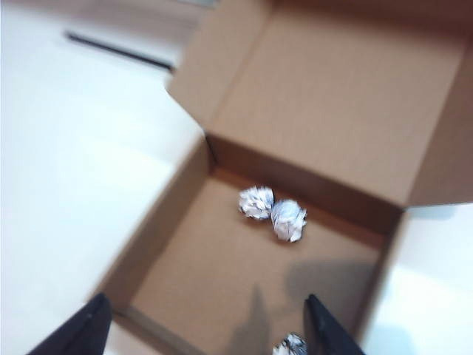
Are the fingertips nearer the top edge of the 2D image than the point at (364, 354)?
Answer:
Yes.
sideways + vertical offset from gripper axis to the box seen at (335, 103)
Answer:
It's 9.4 centimetres to the right and 2.7 centimetres down.
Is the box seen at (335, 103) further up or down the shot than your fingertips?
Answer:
The box seen at (335, 103) is further up in the shot.
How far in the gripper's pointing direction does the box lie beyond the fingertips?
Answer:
Approximately 24.8 centimetres.
